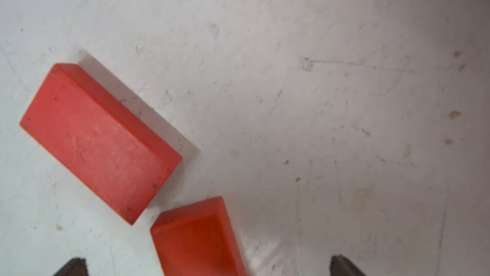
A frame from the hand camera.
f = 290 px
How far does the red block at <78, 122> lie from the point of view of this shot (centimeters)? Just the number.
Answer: 11.2
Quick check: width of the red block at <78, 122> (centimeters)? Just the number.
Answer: 3.2
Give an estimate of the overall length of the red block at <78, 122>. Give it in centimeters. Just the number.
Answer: 5.9
